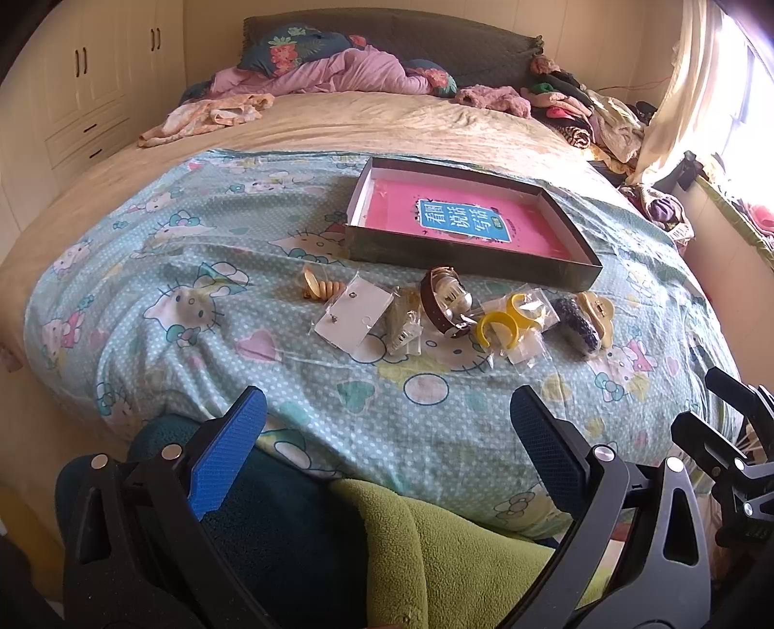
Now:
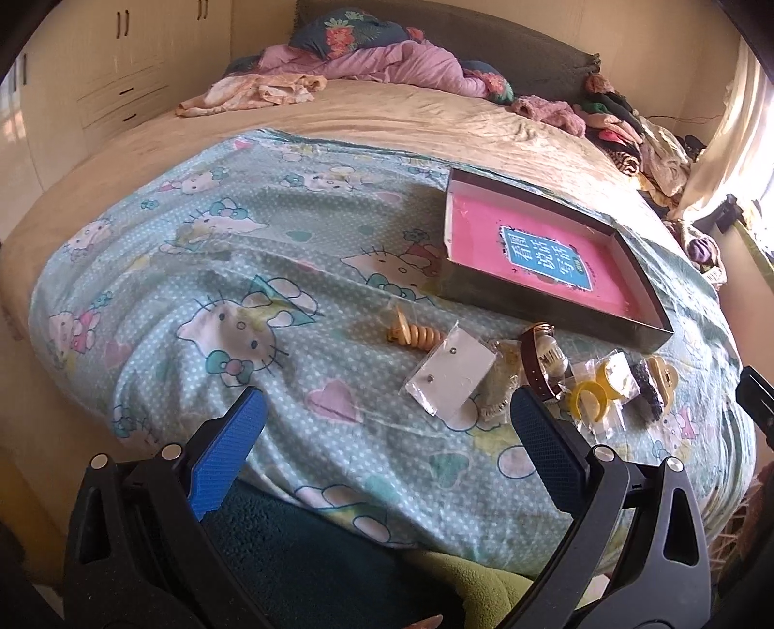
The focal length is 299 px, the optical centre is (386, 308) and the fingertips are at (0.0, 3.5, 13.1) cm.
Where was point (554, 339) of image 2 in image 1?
[454, 279]
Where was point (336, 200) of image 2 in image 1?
[269, 199]
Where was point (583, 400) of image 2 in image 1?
[496, 332]
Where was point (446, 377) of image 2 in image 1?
[348, 317]
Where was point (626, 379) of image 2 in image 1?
[540, 308]
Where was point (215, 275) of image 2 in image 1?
[172, 266]
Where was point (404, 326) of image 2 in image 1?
[310, 281]
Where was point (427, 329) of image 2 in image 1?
[333, 283]
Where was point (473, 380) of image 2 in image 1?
[373, 317]
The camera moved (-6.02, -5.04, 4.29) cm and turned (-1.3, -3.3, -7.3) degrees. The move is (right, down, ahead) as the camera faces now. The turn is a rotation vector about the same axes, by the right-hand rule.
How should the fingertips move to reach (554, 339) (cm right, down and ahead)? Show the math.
Same point in image 1: (454, 279)
Lens distortion: too large to triangulate
Depth: about 22.3 cm
Right of the camera: about 14.2 cm
Down from the camera: about 2.7 cm
From the fingertips = (right, down, depth) - fingertips = (14.2, 2.7, 22.3) - (0.0, 3.5, 13.1) = (14.2, -0.8, 9.2) cm
Between the fingers? no
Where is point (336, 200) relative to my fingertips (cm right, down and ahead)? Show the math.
Same point in image 1: (269, 199)
Lens distortion: too large to triangulate
Depth: about 33.1 cm
Right of the camera: about -5.8 cm
Down from the camera: about -12.7 cm
From the fingertips = (right, down, depth) - fingertips = (-5.8, -12.7, 33.1) - (0.0, 3.5, 13.1) = (-5.8, -16.2, 20.0) cm
Between the fingers? no
